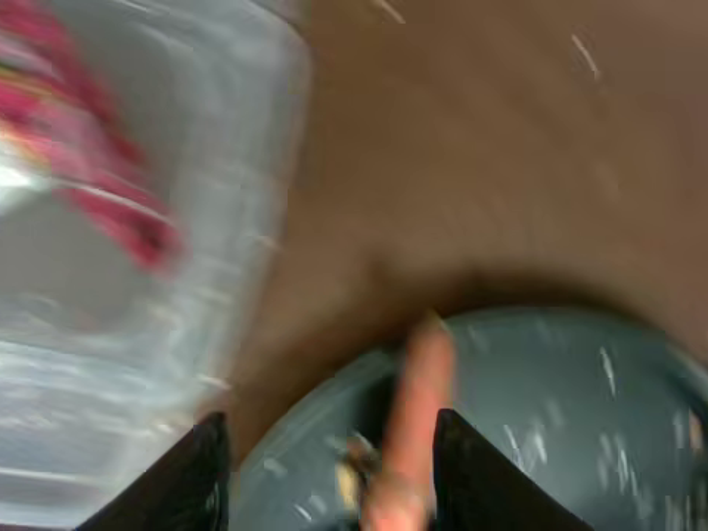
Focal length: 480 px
Query: With the camera turned upside down around its lens axis, which side of the orange carrot would the red wrapper be on, right or left?
Result: Right
Query: Which of right or left would make the claim 'the red wrapper isn't on the gripper's ___' the truth, judging by the camera view?
Result: Right
Query: Cropping away the lower part of the picture bit by bit, which of the orange carrot or the red wrapper is the last to remain?
Result: The red wrapper
